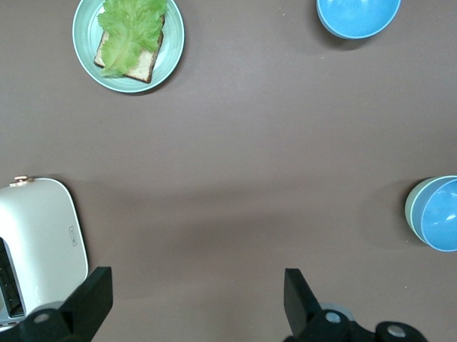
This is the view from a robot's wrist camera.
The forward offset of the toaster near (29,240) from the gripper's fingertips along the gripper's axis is 26 centimeters.
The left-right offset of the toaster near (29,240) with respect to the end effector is 27 centimeters left.
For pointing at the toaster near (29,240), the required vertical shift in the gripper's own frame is down.
